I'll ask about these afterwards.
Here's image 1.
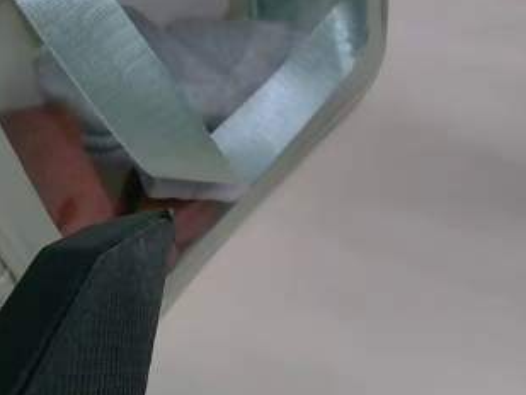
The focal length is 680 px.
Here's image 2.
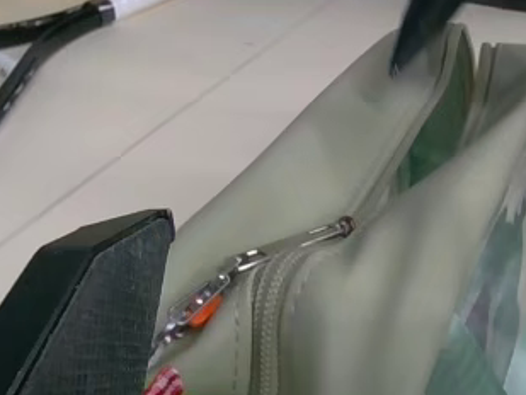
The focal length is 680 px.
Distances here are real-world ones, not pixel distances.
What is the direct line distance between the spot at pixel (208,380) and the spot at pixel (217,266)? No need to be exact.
Roughly 27 mm.

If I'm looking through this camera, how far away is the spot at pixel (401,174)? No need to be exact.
About 193 mm from the camera.

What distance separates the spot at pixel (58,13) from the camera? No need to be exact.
The camera is 676 mm from the spot at pixel (58,13).

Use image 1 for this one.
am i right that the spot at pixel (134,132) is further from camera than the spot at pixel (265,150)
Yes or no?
no

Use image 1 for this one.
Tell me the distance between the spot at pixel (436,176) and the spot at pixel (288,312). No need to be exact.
I'd say 108 mm.

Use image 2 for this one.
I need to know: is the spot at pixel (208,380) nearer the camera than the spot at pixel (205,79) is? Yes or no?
yes

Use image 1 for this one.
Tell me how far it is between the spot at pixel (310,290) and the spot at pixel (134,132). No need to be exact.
108 mm or so.

